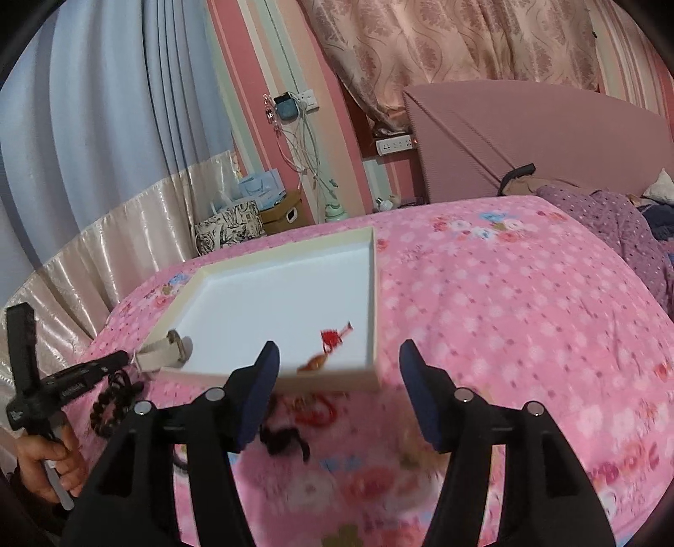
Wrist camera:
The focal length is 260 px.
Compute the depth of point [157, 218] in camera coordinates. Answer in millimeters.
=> 628 millimetres.
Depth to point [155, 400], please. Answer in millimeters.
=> 236 millimetres.
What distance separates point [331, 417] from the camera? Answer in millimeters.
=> 184 millimetres.
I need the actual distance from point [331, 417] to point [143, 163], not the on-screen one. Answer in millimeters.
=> 805 millimetres.
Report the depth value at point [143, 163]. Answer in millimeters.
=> 547 millimetres.
